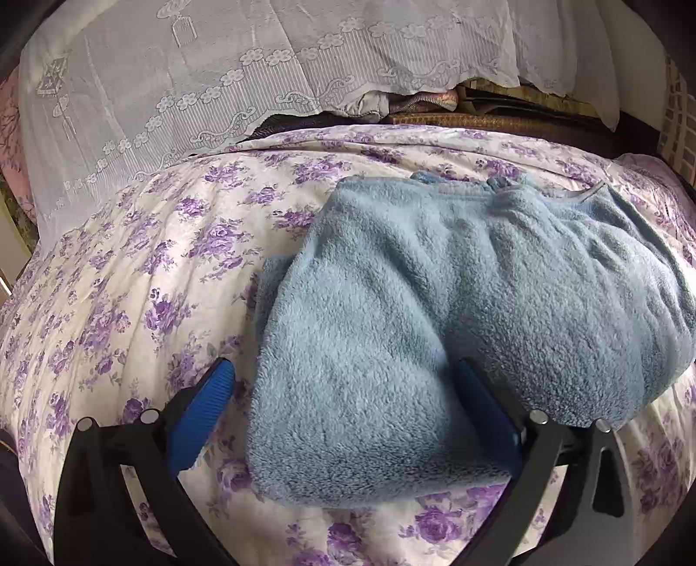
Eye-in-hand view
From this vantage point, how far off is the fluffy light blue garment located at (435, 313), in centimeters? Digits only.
12.2

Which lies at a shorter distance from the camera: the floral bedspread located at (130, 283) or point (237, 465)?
point (237, 465)

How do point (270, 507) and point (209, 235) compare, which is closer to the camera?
point (270, 507)

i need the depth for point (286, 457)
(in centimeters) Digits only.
7.9

